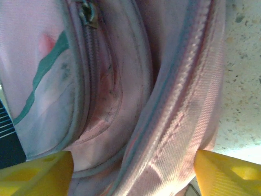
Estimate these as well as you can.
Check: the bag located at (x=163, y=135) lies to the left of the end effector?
no

